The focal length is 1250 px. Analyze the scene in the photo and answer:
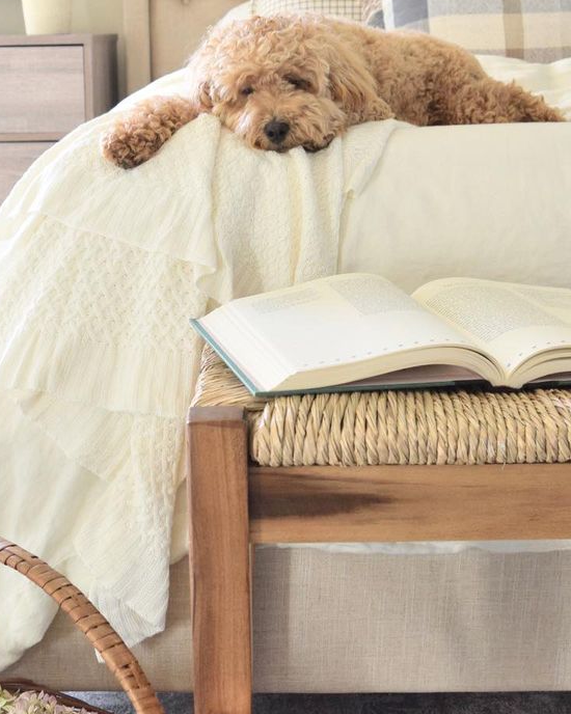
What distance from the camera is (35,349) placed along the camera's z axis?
1329 millimetres

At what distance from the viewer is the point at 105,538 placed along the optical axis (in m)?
1.29

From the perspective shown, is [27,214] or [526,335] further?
[27,214]

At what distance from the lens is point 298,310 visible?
1142mm

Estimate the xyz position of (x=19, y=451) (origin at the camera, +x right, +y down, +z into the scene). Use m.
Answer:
(-0.28, 0.10, 1.31)

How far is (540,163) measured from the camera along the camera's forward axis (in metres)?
1.46

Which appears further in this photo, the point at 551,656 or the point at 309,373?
the point at 551,656

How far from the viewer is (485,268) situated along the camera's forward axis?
4.73 ft

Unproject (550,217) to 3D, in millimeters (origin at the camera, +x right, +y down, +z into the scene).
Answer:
(305, -161, 1438)

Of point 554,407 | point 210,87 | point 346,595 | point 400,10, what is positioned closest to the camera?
point 554,407

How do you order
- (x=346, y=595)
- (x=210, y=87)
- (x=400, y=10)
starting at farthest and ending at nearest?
(x=400, y=10)
(x=210, y=87)
(x=346, y=595)

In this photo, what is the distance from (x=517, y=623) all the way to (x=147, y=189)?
617 mm

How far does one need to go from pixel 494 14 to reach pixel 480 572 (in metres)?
1.71

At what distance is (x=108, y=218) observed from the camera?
1.39 m

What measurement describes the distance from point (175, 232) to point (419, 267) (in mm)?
285

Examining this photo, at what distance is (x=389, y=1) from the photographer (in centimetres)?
271

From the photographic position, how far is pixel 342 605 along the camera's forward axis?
1248 mm

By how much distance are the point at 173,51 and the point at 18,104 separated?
0.53 metres

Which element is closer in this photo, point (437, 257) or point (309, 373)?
point (309, 373)

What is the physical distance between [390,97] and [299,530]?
0.95 metres

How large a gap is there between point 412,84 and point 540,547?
79 cm

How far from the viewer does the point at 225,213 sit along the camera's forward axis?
1.42 meters

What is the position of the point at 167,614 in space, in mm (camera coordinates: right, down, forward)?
(-120, 263, 1284)
